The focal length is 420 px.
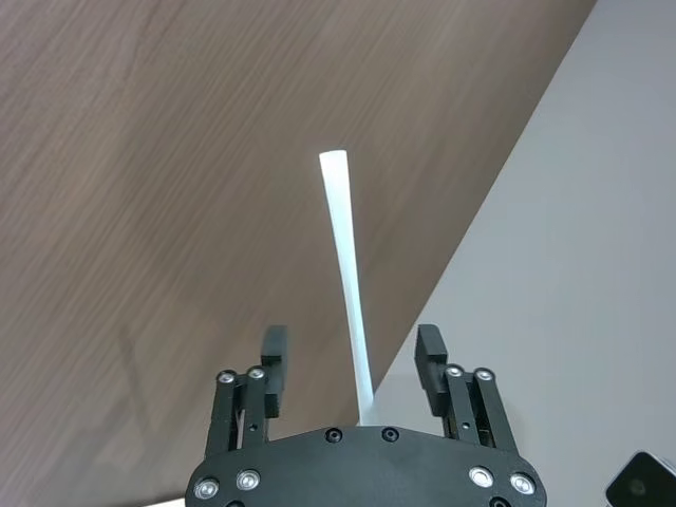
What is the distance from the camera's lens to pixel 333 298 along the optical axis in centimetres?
49.3

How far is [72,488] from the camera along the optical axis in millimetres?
303

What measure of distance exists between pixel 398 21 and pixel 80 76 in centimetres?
28.2

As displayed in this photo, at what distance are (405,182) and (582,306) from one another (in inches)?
15.08

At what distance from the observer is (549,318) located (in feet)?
2.220

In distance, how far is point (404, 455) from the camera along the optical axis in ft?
0.311

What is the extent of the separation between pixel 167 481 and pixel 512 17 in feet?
2.261

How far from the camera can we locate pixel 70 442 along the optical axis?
0.284 metres

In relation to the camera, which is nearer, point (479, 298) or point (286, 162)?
point (286, 162)

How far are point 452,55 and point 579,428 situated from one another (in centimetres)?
56.0

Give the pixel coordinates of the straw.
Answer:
(348, 275)

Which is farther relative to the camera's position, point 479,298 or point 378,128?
point 479,298

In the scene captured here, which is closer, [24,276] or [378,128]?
[24,276]

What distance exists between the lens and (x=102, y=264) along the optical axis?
248 millimetres

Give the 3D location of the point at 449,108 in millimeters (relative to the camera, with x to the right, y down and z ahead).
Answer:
(140, -190, 525)

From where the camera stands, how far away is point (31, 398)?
249mm

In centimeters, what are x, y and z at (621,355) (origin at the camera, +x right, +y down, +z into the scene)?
(42.7, 14.6, 62.2)

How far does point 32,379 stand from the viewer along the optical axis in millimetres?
244
